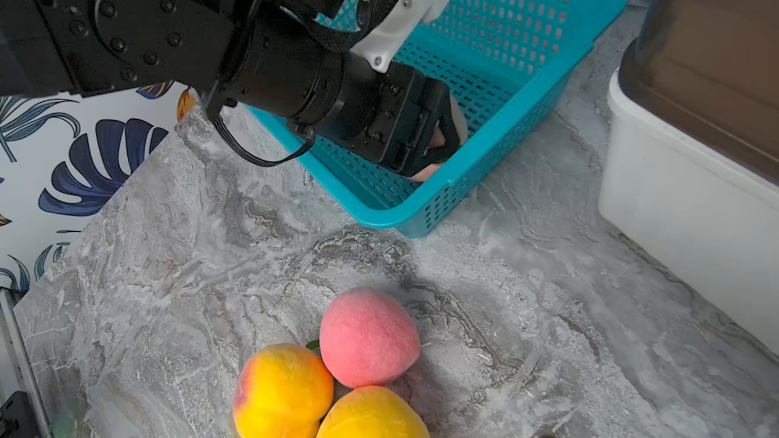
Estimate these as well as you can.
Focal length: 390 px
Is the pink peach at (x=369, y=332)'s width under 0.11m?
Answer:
Yep
